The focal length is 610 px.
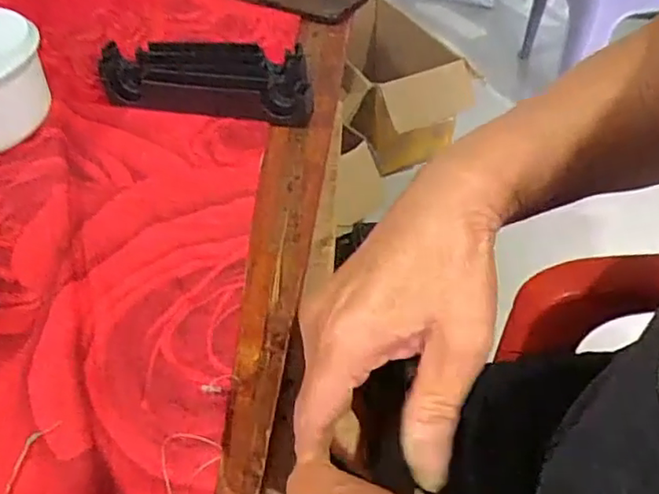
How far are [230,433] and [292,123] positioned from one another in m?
0.286

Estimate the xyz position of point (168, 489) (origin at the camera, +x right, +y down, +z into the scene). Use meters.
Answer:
(-0.082, 0.124, 0.310)

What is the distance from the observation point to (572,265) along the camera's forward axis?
16.73 inches

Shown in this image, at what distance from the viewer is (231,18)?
0.660 m

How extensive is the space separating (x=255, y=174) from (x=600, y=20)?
3.247ft

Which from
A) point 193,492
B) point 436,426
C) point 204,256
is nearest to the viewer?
point 436,426

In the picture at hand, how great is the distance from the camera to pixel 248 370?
361 mm

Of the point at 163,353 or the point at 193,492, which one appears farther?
the point at 163,353

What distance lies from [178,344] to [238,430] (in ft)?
0.240

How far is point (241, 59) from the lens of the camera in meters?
0.551

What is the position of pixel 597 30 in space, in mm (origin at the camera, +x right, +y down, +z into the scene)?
(528, -427, 1193)

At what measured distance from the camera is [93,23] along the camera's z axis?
2.214ft

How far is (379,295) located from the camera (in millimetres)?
246

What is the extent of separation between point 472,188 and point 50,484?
25.5cm

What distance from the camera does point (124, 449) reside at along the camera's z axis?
32.9cm

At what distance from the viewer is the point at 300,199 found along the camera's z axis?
18.53 inches

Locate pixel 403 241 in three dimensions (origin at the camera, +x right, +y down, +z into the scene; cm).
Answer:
(3.1, -0.2, 25.5)

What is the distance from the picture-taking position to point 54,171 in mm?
488

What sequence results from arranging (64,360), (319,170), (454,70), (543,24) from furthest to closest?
(543,24), (454,70), (319,170), (64,360)

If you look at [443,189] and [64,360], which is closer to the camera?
[443,189]

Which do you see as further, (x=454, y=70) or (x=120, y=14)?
(x=454, y=70)

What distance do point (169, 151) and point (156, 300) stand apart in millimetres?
167

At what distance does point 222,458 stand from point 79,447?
7.7cm
